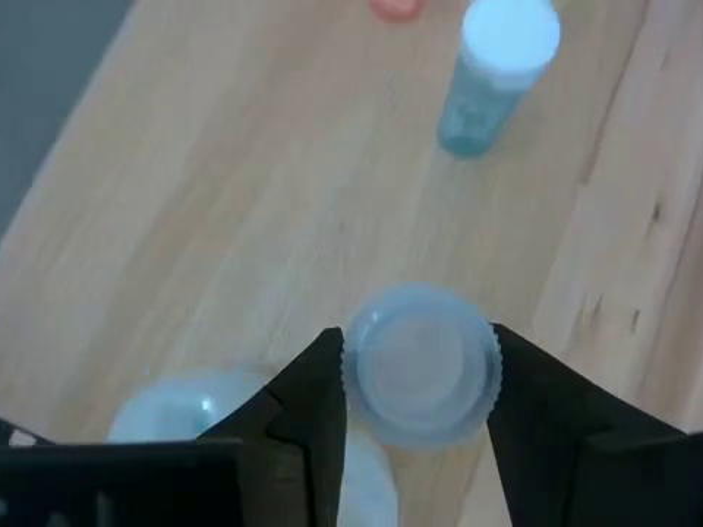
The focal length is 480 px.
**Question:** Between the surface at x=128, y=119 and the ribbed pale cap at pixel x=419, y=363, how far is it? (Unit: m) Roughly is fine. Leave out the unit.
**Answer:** 0.16

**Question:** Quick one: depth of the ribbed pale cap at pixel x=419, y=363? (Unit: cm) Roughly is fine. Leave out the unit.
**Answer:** 9

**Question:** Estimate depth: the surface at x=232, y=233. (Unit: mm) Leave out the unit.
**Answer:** 180

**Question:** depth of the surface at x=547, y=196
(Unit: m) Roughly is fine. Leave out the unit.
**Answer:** 0.18

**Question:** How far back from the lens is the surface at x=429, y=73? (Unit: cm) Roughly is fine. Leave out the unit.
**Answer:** 19

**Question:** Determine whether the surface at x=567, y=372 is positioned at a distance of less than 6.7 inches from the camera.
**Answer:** Yes.

